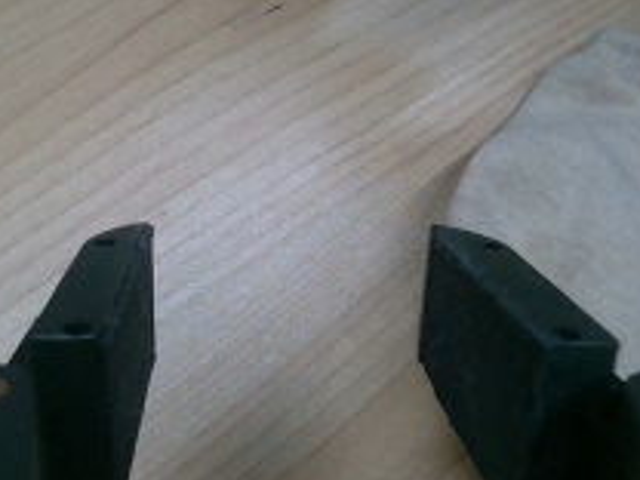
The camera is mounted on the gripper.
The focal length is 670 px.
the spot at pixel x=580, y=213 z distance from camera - 16.7 cm
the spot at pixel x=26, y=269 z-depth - 14.4 cm
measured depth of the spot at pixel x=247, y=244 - 15.4 cm
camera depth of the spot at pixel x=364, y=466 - 13.4 cm
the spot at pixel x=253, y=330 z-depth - 14.4 cm
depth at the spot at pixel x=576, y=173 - 17.2 cm
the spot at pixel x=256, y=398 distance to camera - 13.8 cm
